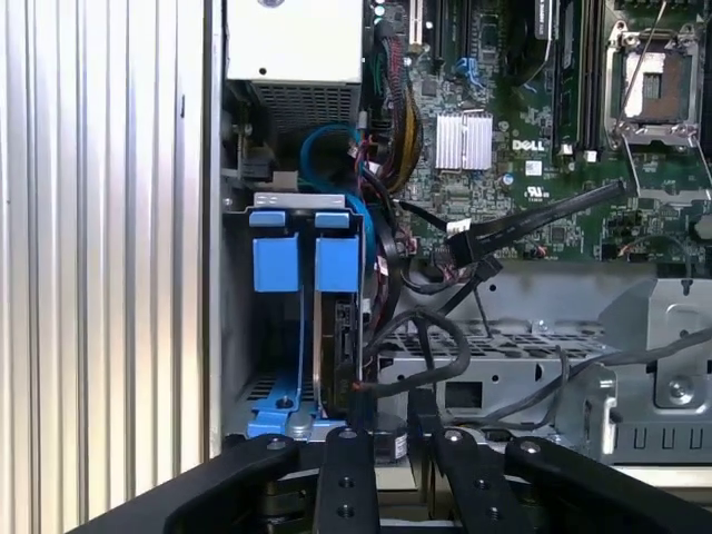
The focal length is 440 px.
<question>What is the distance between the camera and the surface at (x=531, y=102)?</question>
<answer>I'd estimate 34.8 centimeters.</answer>
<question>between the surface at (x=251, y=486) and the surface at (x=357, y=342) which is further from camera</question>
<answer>The more distant is the surface at (x=357, y=342).</answer>
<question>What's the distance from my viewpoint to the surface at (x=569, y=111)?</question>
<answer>32.9 centimeters, roughly.</answer>
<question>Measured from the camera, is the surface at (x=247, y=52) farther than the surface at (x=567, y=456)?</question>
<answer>Yes.</answer>
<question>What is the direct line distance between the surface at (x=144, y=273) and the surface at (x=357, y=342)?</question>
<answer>Somewhere around 23.0 centimeters.</answer>
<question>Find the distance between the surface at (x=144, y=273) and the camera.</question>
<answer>36.7 centimeters.</answer>
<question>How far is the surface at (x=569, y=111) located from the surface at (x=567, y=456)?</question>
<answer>About 29.9 centimeters.</answer>
